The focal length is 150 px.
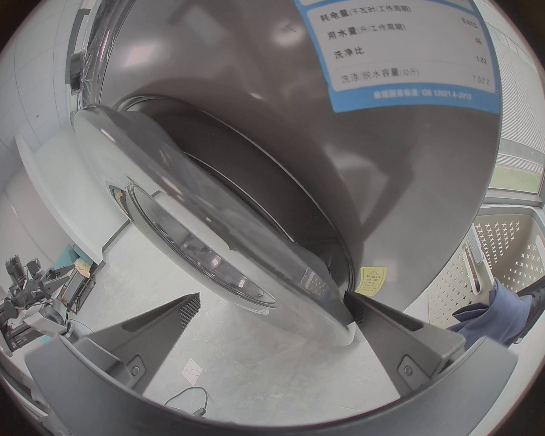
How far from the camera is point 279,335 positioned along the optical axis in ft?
1.598

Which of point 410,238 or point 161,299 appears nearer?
point 410,238

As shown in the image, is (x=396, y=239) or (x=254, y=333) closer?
(x=396, y=239)

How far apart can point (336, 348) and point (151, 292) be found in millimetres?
1204

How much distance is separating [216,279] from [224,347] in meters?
0.401

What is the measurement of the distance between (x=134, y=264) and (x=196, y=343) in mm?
1167

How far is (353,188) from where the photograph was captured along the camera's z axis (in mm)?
64

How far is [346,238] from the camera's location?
86 mm

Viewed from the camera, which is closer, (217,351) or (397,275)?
(397,275)

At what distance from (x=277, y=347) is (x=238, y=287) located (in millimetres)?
335

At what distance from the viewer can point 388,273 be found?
91 millimetres

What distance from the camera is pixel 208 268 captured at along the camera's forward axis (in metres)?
0.360

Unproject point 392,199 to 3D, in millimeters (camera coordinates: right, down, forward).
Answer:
(52, -8, 57)

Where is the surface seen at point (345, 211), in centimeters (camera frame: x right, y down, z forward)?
(3.7, -0.3, 7.5)

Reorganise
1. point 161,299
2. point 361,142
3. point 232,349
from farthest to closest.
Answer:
point 161,299 > point 232,349 > point 361,142

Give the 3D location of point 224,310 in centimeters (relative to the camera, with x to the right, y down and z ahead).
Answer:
(-22.0, 43.2, 63.3)

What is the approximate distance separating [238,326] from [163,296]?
0.629 metres

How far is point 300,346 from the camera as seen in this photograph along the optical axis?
1.424ft

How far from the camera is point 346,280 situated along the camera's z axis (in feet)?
0.383

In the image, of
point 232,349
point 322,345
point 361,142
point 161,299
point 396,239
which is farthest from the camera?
point 161,299

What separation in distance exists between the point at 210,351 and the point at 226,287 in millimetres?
440

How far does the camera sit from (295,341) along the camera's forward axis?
1.482 feet

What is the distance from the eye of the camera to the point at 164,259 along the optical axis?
1.092 meters
